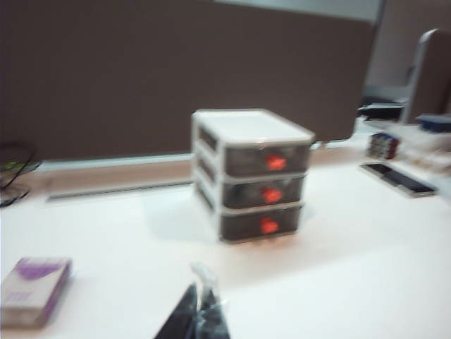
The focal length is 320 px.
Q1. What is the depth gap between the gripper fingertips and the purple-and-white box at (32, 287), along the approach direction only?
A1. 6.1 inches

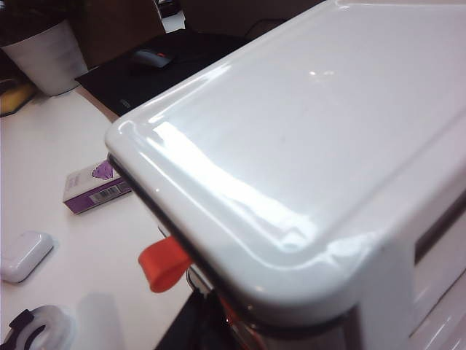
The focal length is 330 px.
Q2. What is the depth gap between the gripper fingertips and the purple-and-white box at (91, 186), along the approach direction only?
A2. 9.7 inches

